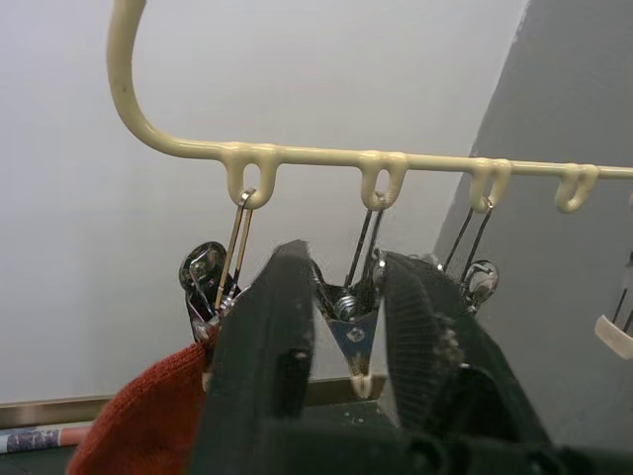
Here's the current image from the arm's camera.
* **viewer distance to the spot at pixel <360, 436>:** 5.1 cm.
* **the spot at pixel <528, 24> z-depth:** 75.0 cm.
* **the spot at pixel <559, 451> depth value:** 5.1 cm.
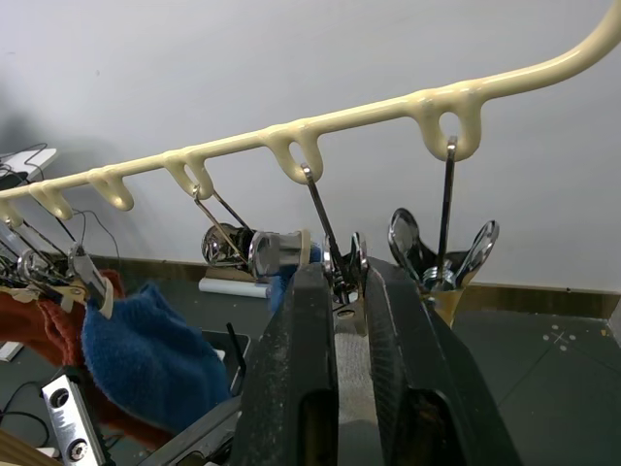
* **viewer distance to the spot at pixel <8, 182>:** 89.2 cm.
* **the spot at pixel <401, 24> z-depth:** 69.0 cm.
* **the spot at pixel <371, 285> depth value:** 9.5 cm.
